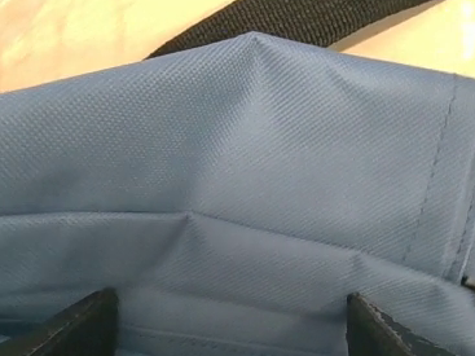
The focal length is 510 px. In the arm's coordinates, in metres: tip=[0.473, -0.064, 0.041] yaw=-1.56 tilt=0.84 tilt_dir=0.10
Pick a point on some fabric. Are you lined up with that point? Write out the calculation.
Fabric: at (246, 180)
Going straight down, the gripper lands at: (229, 306)
Gap right in the picture ≈ 0.005 m
Gap up in the picture ≈ 0.037 m
Picture right, in the arm's axes = (cos(yaw), sin(yaw)) = (cos(-1.56), sin(-1.56)) = (0.011, -1.000)
Picture up, in the arm's axes = (-sin(yaw), cos(yaw)) = (1.000, 0.011)
Move = gap right · picture right + gap up · picture up = 0.005 · (0.011, -1.000) + 0.037 · (1.000, 0.011) = (0.037, -0.005) m
New position = tip + move = (0.473, -0.064) + (0.037, -0.005) = (0.510, -0.069) m
Length of the move = √(0.037² + (-0.005)²) = 0.037 m
Lined up (within 0.02 m)? 0.037 ≥ 0.02, so no
